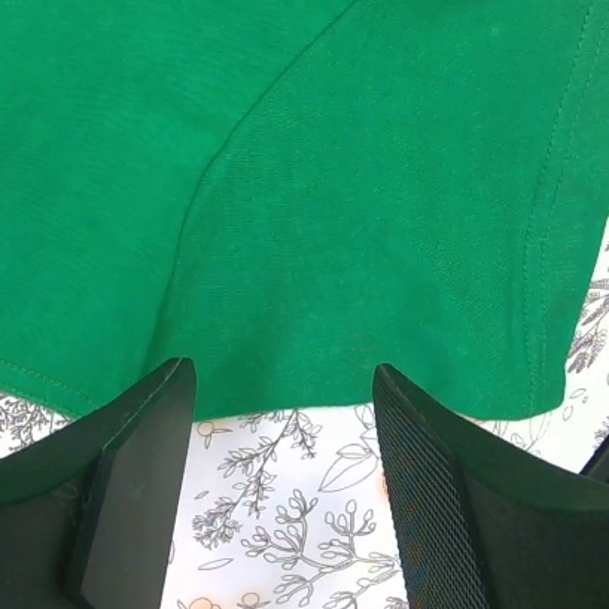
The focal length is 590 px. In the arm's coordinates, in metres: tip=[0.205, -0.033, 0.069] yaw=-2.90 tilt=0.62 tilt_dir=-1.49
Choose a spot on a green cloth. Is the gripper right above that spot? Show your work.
Green cloth: pixel (294, 164)
Going straight down, the gripper lands at: (263, 313)
Gap right in the picture: about 0.010 m
Gap up in the picture: about 0.050 m
Picture right, in the arm's axes = (cos(yaw), sin(yaw)) = (cos(-2.90), sin(-2.90)) = (-0.971, -0.239)
Picture up, in the arm's axes = (-sin(yaw), cos(yaw)) = (0.239, -0.971)
Move = gap right * picture right + gap up * picture up = 0.010 * (-0.971, -0.239) + 0.050 * (0.239, -0.971) = (0.002, -0.051) m
Goal = tip + move = (0.205, -0.033) + (0.002, -0.051) = (0.207, -0.084) m
Length of the move = sqrt(0.002^2 + (-0.051)^2) = 0.051 m
Lined up (within 0.02 m)? 0.051 >= 0.02, so no
